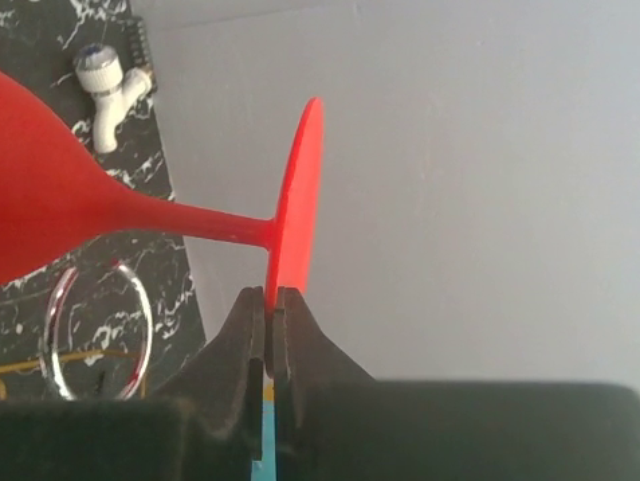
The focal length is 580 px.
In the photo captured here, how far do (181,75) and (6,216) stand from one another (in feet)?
1.578

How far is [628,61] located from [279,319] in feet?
1.626

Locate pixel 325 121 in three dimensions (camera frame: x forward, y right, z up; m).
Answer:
(0.577, 0.004, 0.118)

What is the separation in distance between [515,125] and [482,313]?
0.649 ft

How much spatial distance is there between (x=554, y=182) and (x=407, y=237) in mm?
148

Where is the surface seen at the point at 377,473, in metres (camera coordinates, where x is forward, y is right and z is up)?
(0.032, 0.003, -0.013)

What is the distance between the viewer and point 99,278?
20.39 inches

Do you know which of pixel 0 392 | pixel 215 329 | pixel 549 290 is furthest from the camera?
pixel 215 329

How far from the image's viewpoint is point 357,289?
0.643 m

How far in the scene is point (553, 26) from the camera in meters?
0.500

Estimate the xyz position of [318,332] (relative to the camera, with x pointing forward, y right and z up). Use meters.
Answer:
(0.108, -0.001, -0.017)

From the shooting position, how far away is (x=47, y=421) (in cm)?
3.2

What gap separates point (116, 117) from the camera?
1.680 feet

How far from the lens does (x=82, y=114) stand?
0.499m

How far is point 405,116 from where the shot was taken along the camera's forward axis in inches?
21.94

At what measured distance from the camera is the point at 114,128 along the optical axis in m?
0.512

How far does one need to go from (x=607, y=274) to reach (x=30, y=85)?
1.779ft

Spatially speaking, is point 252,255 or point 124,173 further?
point 252,255

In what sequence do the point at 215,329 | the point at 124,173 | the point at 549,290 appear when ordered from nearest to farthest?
1. the point at 124,173
2. the point at 549,290
3. the point at 215,329

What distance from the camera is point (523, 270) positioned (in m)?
0.591

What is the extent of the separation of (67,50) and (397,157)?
319mm

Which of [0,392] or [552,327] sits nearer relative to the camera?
[0,392]
